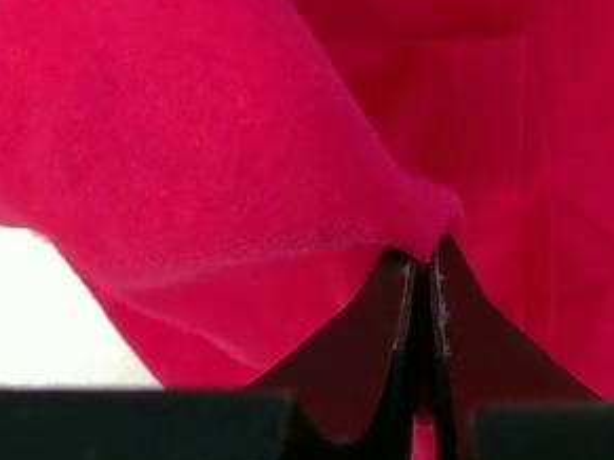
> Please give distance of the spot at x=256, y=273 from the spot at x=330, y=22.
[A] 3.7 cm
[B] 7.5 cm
B
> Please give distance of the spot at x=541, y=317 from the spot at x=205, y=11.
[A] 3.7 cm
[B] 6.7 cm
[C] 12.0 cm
C
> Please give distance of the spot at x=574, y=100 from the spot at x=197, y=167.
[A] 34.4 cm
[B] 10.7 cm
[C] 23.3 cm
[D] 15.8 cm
B
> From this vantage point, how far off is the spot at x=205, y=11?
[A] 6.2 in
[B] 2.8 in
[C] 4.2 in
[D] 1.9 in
A
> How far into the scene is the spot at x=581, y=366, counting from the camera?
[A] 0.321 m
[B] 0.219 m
B
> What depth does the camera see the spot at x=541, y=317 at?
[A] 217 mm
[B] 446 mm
A
